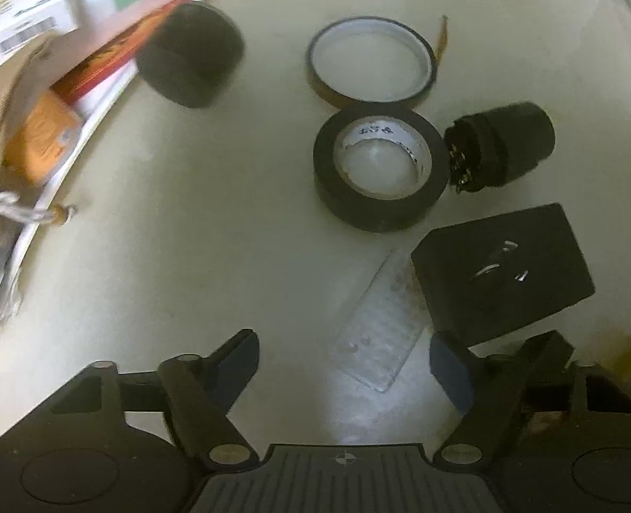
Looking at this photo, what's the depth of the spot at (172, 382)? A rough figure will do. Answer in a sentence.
The range from the camera to the spot at (172, 382) is 90 millimeters.
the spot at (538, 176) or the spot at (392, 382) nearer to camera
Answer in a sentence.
For the spot at (538, 176) versus the spot at (392, 382), closer to the camera is the spot at (392, 382).
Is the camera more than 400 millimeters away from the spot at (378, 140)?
No
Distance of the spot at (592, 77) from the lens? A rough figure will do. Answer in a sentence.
The estimated depth of the spot at (592, 77) from the camera is 247 millimeters.
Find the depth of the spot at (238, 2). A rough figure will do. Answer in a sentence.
The range from the camera to the spot at (238, 2) is 267 millimeters.
